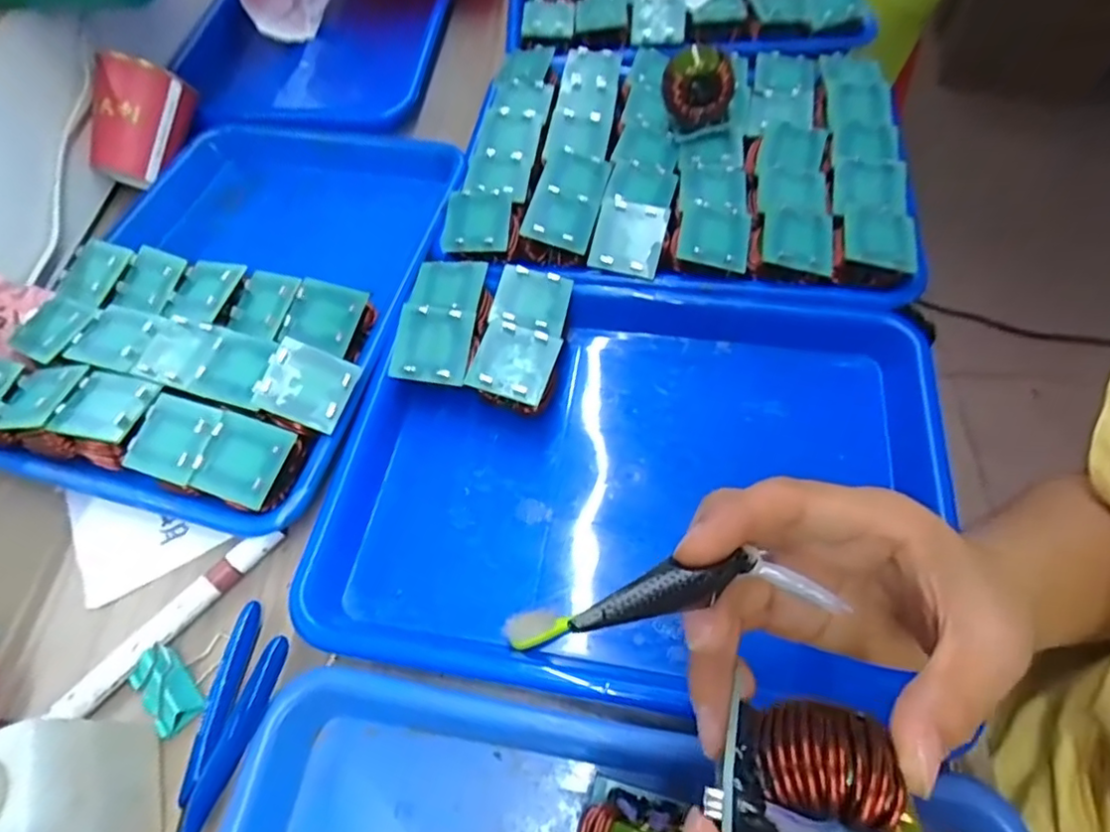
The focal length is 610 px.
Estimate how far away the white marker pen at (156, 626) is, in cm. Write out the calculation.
Edge pixels: (61, 718), (269, 533)
Real size parallel to the image plane ≈ 14.9 cm
Size in the image = √((269 - 61)² + (718 - 533)²) = 278 px
Depth = focal length · real size / size in the image = 610 · 14.9 / 278 = 32.7 cm
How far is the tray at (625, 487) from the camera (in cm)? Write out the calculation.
Edge pixels: (337, 466), (959, 521)
Real size parallel to the image plane ≈ 36.7 cm
Size in the image = √((959 - 337)² + (521 - 466)²) = 624 px
Depth = focal length · real size / size in the image = 610 · 36.7 / 624 = 35.9 cm
